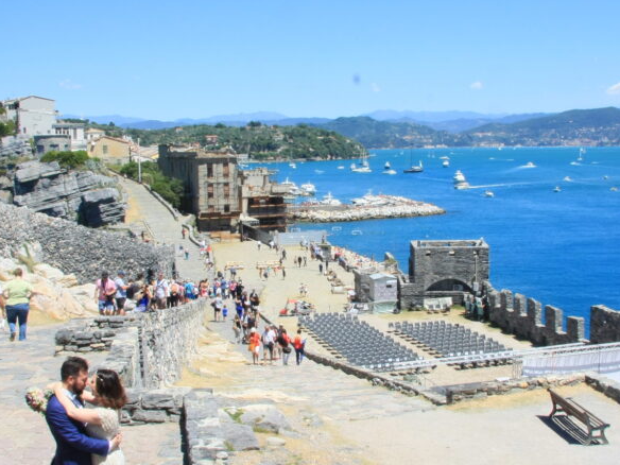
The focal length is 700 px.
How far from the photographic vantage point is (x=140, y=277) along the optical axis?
2511cm

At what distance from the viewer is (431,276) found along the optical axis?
33586 millimetres

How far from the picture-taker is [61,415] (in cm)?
462

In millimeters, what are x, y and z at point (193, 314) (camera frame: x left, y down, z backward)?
(3194, 2261, -19414)

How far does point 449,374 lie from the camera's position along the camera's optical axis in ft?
60.5

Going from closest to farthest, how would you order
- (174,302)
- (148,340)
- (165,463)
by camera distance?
(165,463) < (148,340) < (174,302)

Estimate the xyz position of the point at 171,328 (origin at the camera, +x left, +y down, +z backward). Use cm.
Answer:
(282, 196, -1442)

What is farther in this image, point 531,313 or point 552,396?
point 531,313

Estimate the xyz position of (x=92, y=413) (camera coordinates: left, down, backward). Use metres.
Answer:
(1.42, 1.19, -4.66)

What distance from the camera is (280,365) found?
761 inches

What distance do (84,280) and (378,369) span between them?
44.0 feet

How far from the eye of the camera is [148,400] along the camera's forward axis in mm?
8427

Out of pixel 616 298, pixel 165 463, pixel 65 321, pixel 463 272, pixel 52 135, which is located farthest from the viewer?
pixel 52 135

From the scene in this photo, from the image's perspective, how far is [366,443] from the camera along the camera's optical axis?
1016 cm

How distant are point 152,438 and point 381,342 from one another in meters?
17.5

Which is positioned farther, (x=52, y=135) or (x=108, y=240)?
(x=52, y=135)

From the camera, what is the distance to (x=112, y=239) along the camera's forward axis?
28584 millimetres

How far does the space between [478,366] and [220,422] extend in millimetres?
12525

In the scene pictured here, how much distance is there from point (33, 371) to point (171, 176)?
7103cm

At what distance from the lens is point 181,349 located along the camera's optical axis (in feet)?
51.5

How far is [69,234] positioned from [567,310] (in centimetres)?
3407

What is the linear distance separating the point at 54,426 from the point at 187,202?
7129cm
